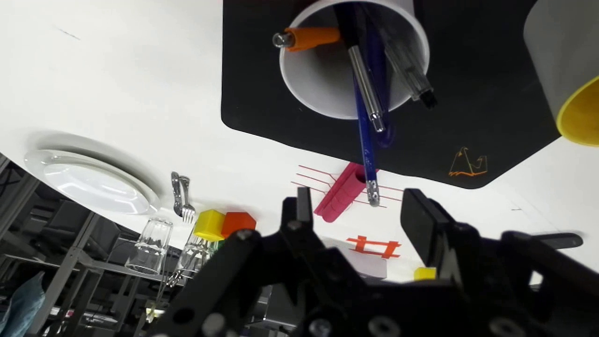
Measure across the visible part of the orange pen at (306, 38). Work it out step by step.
True size ≈ 1.2 cm
Endpoints: (306, 27), (307, 49)
Size in pixels = √((307 - 306)² + (49 - 27)²) = 22 px
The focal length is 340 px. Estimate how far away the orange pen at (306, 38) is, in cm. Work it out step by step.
Depth = focal length · true size / size in pixels = 340 · 1.2 / 22 = 18.5 cm
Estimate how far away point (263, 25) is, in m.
0.31
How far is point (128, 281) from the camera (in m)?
4.11
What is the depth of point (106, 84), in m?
0.42
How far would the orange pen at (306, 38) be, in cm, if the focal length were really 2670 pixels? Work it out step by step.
Depth = focal length · true size / size in pixels = 2670 · 1.2 / 22 = 145.6 cm
